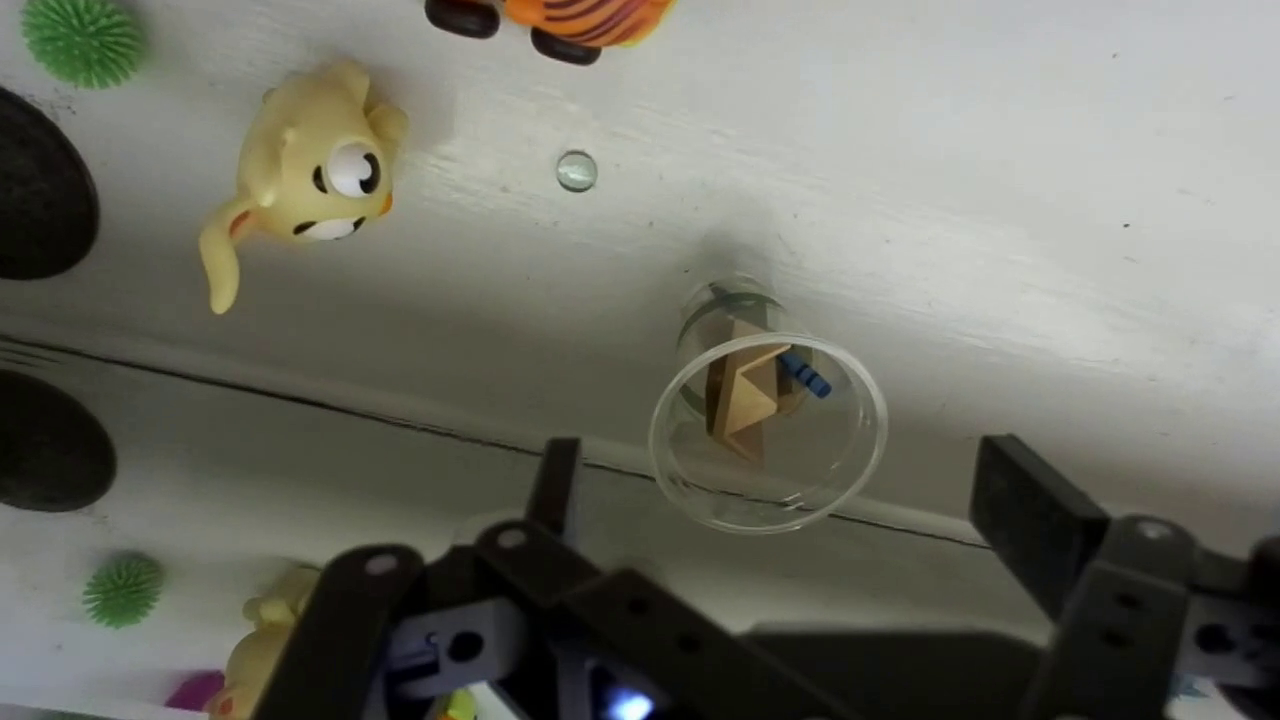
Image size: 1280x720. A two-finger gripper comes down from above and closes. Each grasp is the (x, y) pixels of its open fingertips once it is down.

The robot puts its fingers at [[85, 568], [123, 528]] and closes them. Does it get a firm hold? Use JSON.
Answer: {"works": false, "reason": "slips"}

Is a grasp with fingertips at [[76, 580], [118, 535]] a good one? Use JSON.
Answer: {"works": false, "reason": "slips"}

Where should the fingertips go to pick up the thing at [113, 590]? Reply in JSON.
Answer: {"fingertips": [[69, 550], [186, 613]]}

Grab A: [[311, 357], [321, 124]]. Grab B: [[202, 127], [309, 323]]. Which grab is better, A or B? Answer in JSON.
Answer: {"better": "B", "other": "slips"}

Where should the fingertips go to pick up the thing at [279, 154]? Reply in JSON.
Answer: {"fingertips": [[179, 223], [407, 165]]}

